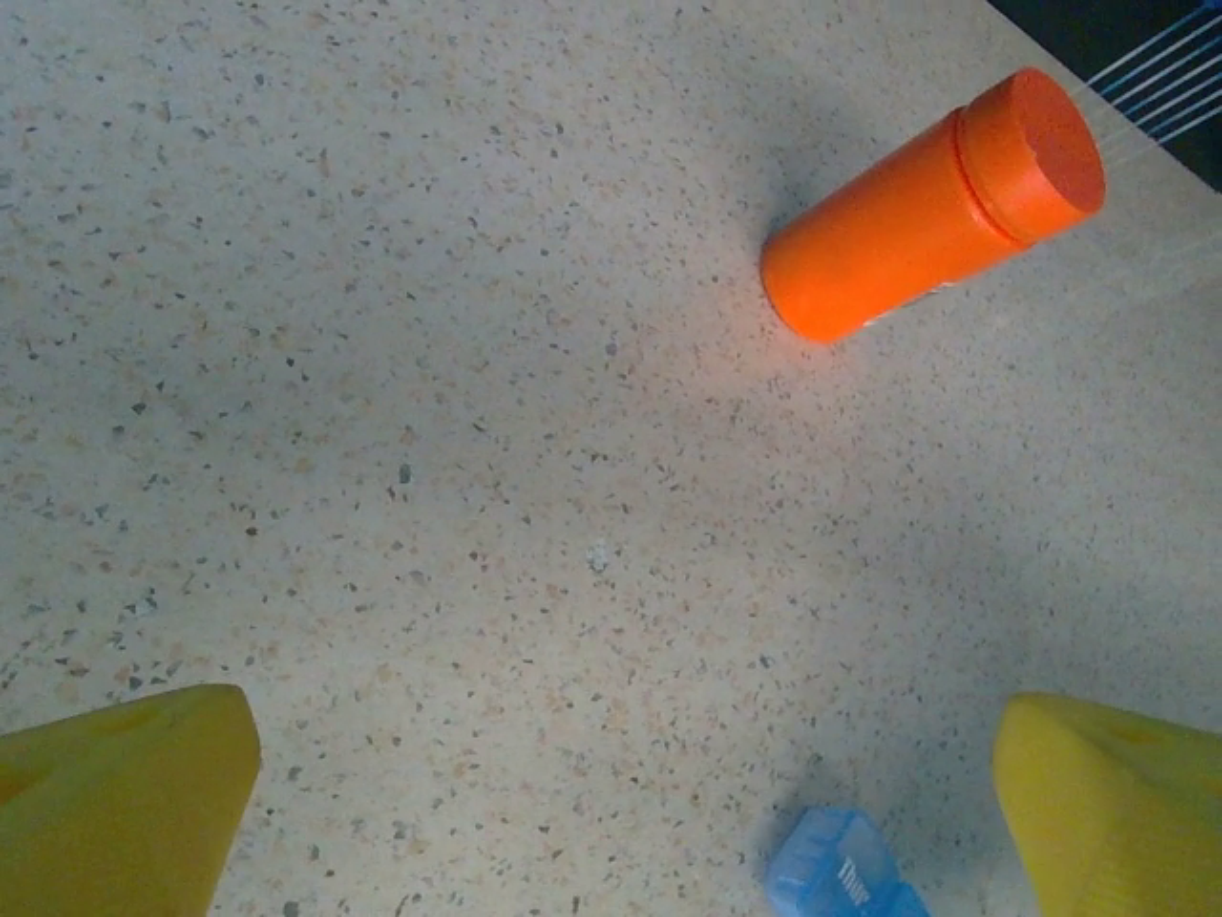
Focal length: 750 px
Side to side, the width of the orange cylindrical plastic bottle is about 49 mm.
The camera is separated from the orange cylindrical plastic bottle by 219 mm.
